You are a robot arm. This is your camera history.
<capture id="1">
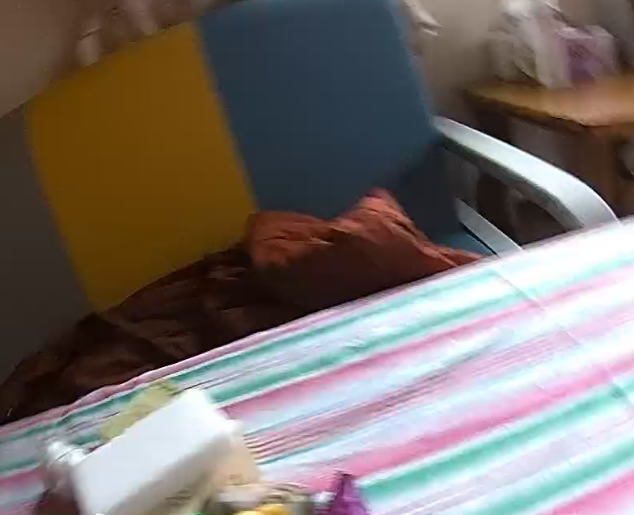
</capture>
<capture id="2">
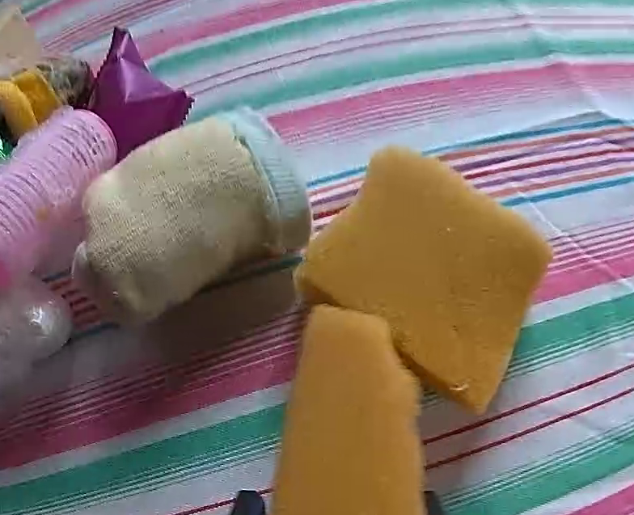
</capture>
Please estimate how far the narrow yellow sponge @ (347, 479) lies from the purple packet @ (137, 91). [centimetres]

~15 centimetres

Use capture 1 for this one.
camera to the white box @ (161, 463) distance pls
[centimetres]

~25 centimetres

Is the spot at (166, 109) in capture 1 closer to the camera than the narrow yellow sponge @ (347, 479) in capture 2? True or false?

false

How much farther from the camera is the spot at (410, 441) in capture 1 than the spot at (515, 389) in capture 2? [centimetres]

15 centimetres

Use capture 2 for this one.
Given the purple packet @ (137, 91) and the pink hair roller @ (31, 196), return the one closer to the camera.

the pink hair roller

